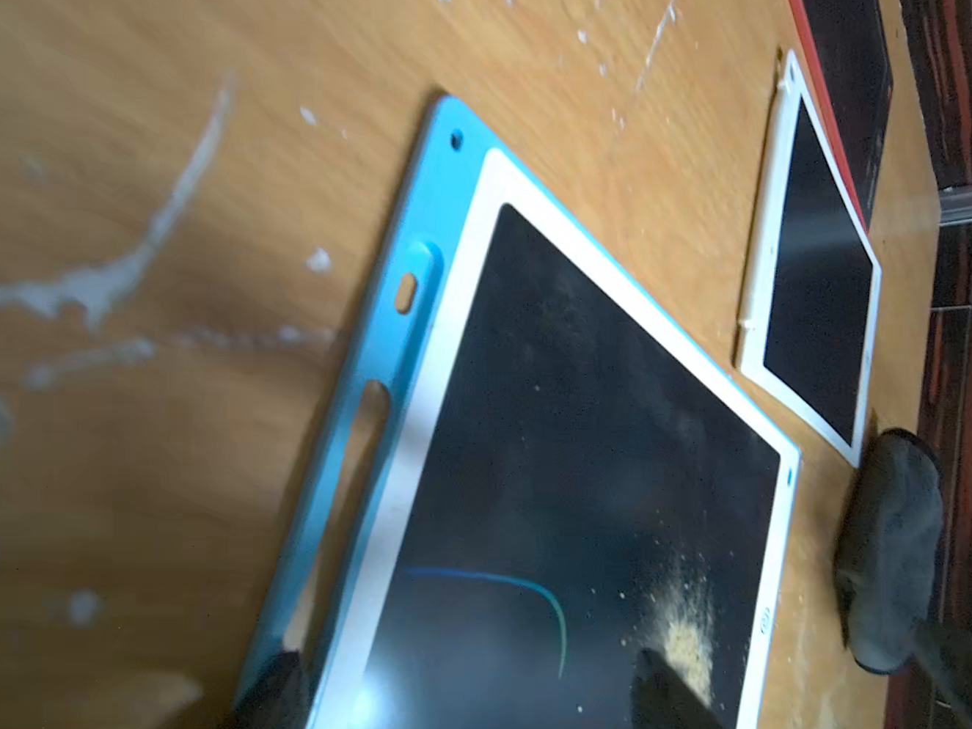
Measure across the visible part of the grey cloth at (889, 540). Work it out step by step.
Actual size ≈ 18.5 cm
Opposite edges: (867, 669), (908, 432)
Size in pixels = √((908 - 867)² + (669 - 432)²) = 241 px
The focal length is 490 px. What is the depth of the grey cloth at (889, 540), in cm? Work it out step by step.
Distance from the camera = focal length · actual size / size in pixels = 490 · 18.5 / 241 = 37.6 cm
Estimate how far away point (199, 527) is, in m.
0.088
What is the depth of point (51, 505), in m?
0.074
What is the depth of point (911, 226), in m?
0.507
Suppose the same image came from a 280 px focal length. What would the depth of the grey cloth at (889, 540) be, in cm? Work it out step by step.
Distance from the camera = focal length · actual size / size in pixels = 280 · 18.5 / 241 = 21.5 cm
